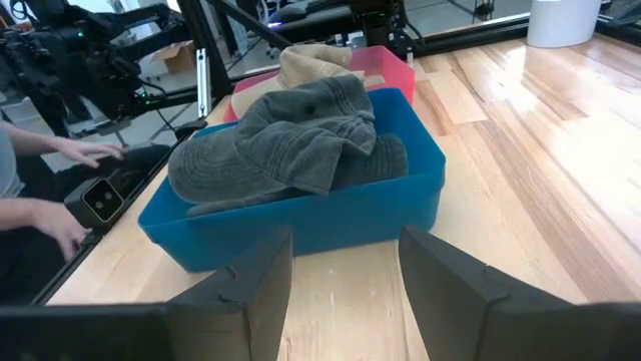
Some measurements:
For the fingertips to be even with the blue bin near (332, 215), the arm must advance 5.0 inches.
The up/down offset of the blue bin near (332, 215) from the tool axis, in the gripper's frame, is 2.2 inches down.
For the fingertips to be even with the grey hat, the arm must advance 6.1 inches.
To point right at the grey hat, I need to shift 1.3 inches to the left and 0.0 inches up.
